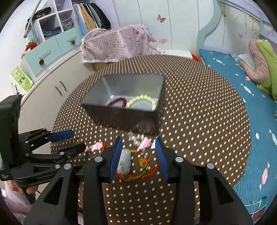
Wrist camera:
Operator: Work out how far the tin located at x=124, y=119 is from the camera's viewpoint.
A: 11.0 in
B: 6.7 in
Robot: B: 6.7 in
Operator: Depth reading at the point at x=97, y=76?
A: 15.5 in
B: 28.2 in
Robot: A: 15.5 in
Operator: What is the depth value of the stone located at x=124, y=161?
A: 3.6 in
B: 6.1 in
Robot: B: 6.1 in
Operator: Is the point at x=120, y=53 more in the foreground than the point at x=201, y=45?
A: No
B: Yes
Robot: B: Yes
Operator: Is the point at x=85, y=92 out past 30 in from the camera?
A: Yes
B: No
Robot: B: No
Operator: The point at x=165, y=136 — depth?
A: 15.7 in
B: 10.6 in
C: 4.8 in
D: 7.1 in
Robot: D: 7.1 in
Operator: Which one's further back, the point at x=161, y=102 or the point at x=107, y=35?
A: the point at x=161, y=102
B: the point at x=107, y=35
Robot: B: the point at x=107, y=35
